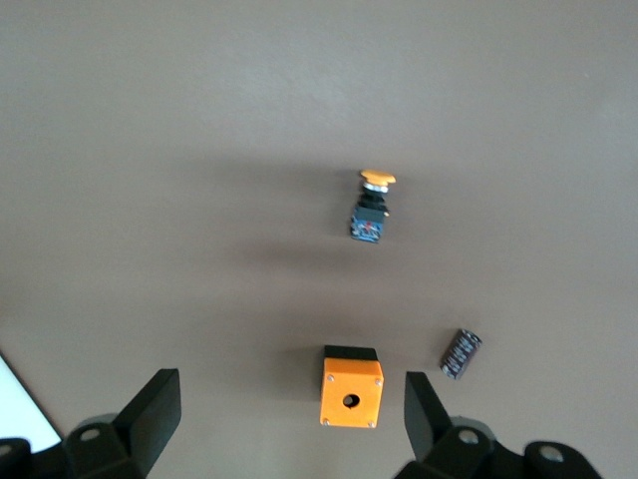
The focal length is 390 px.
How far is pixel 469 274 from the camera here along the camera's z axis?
49.9cm

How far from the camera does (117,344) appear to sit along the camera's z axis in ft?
1.711

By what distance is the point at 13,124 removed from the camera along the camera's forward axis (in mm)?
436

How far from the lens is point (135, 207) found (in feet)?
1.529

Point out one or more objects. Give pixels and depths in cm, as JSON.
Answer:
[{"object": "orange-yellow capped button", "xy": [374, 206], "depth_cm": 44.4}, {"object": "small black cylinder", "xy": [461, 353], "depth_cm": 50.9}, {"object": "orange cube box", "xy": [351, 388], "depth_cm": 47.5}]

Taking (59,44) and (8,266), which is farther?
(8,266)

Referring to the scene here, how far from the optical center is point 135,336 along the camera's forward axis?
0.518m

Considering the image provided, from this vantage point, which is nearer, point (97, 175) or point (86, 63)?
point (86, 63)

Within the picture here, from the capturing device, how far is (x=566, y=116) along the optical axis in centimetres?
44.3

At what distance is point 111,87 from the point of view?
42.6cm

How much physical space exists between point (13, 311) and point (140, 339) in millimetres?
166

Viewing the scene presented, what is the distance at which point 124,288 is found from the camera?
1.631ft

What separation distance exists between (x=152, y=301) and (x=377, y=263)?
0.297 metres

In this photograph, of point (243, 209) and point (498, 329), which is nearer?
point (243, 209)

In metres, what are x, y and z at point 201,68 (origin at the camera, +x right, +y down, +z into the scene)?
(-0.132, -0.190, 0.421)

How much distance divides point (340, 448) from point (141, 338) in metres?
0.334

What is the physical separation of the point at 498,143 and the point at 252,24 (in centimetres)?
30.8

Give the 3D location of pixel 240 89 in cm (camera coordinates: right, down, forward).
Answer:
(-9.0, -16.9, 42.8)
